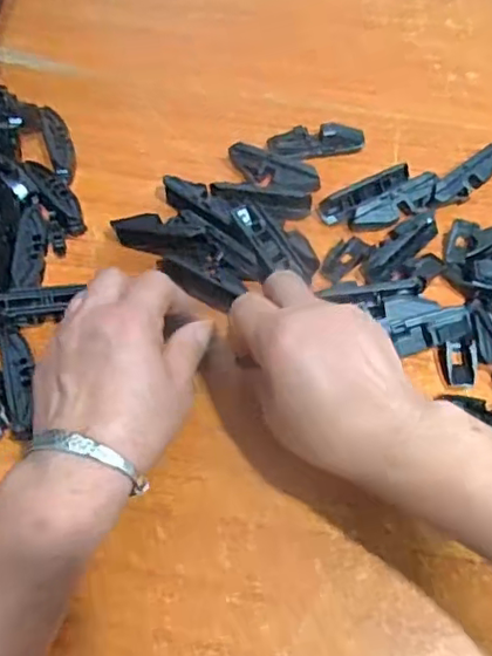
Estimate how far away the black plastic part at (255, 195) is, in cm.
48.6
